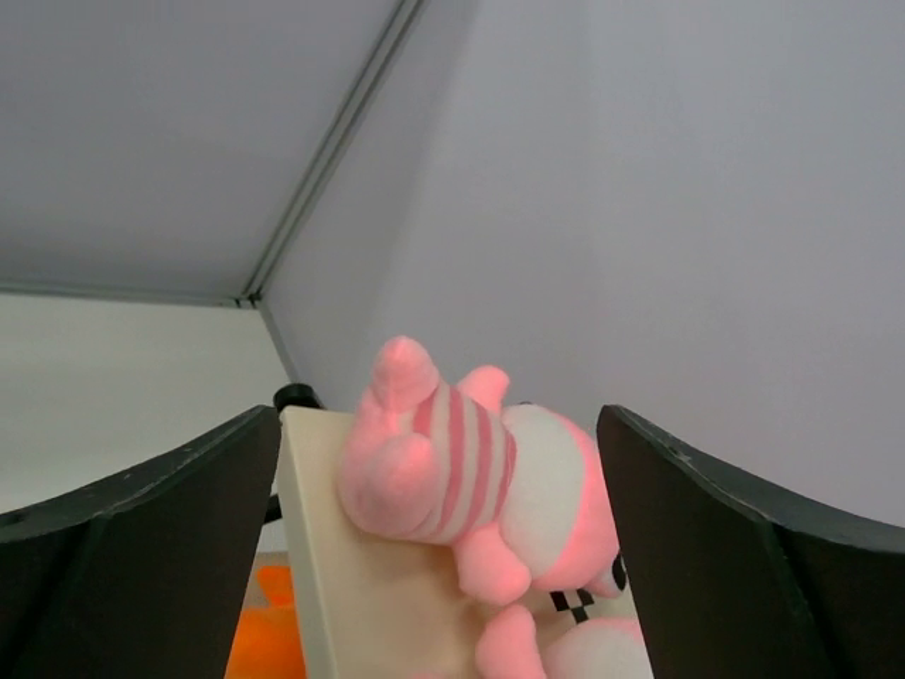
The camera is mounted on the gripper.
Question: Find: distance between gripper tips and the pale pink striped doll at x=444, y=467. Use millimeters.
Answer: Estimated at 114 mm.

